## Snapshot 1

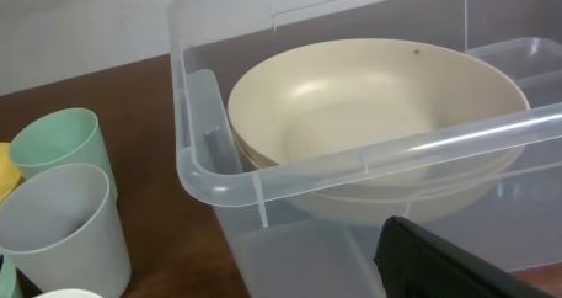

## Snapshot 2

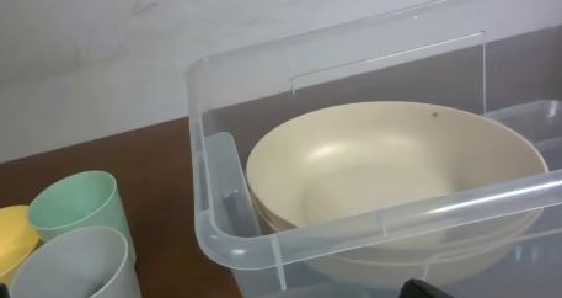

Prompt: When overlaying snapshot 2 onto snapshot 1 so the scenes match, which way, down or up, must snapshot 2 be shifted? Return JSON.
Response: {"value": "up"}

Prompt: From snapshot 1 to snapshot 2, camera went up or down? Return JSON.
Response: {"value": "up"}

